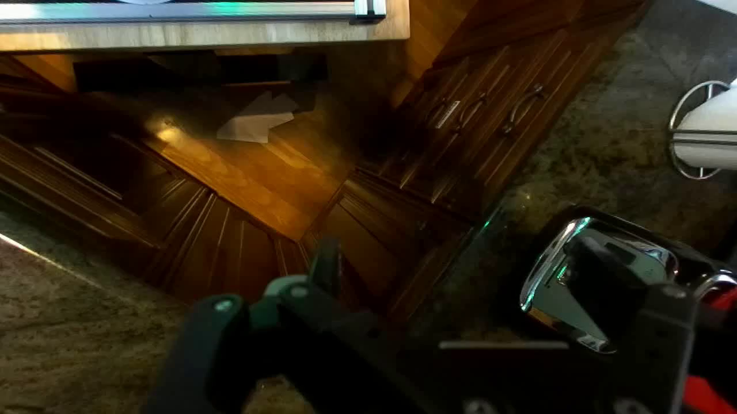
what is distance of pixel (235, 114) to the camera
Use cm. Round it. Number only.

131

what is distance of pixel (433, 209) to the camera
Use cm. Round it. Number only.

67

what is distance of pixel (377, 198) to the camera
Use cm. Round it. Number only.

96

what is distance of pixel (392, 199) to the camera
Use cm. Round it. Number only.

88

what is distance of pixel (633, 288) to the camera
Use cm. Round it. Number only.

12

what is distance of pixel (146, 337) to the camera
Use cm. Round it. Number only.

42

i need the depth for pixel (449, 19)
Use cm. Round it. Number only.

140

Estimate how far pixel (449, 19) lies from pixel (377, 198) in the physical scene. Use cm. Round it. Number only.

79

